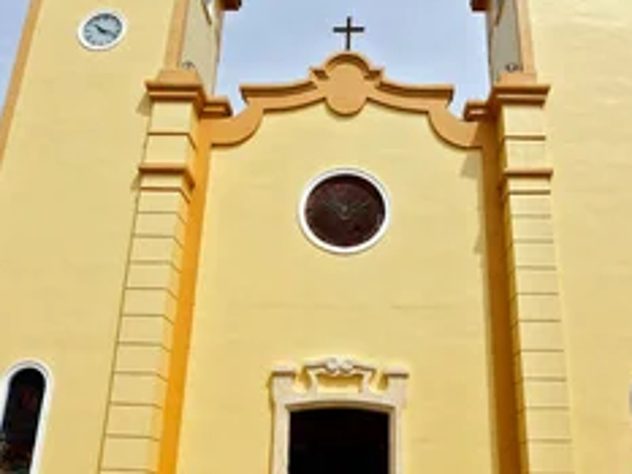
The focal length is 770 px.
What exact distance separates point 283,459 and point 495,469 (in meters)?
3.47

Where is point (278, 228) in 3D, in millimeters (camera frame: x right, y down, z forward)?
(-695, -190, 14594)

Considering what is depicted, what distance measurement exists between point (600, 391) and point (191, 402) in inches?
271

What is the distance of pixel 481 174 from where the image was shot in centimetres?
1471

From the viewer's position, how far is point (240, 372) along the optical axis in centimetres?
1378

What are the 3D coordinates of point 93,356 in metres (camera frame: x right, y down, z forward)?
(-3.68, 1.94, 13.37)

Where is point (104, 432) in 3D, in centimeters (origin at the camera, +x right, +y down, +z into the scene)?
(-332, 303, 1280)

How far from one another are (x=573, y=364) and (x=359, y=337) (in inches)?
143

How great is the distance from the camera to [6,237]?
1428 centimetres

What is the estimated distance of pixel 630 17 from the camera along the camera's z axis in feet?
50.3

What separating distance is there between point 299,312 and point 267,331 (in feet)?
2.15

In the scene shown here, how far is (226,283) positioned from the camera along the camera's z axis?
14.3 m

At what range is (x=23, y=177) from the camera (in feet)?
48.2

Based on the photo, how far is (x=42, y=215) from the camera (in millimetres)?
14364

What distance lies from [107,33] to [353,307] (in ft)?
24.9

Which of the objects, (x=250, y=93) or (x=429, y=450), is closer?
(x=429, y=450)

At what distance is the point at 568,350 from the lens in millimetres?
12990

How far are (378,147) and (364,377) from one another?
4.46m

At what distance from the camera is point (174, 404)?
13487 mm
